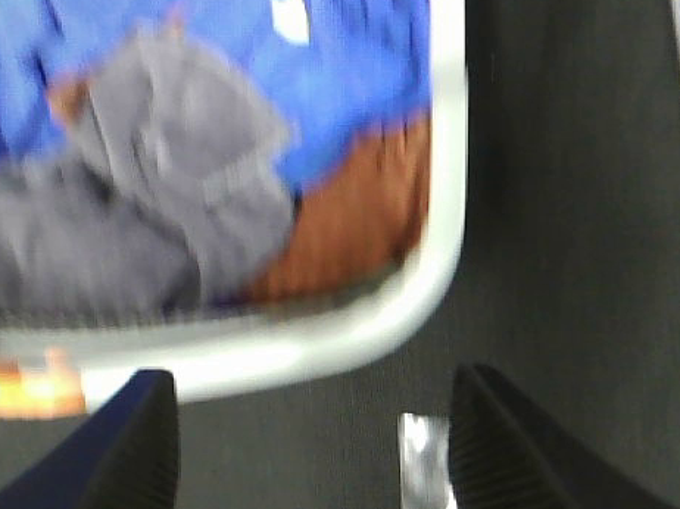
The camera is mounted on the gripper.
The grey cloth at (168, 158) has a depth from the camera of 33 cm.
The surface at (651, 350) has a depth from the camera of 37 cm.
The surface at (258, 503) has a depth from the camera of 40 cm.
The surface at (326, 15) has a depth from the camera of 32 cm.
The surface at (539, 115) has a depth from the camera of 38 cm.
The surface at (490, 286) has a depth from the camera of 38 cm.
